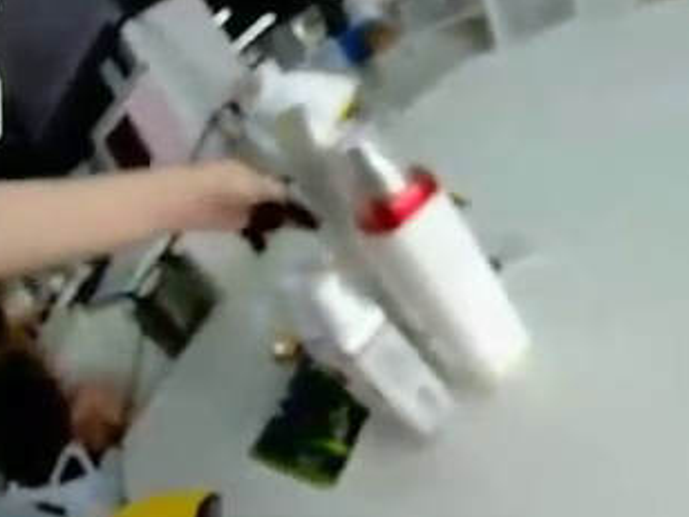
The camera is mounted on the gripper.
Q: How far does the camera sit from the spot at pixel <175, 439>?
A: 46.7 cm
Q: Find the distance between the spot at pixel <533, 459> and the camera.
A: 20.2 cm
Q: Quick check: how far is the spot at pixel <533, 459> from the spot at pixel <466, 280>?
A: 9.5 cm
